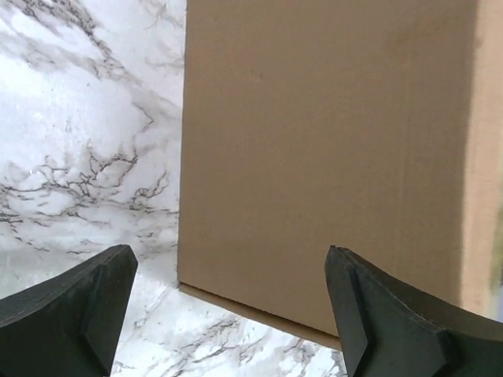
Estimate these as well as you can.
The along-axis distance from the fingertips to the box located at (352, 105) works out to 0.07 m.
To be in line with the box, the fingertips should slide 0.06 m right.
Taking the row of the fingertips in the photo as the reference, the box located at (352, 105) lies above it.
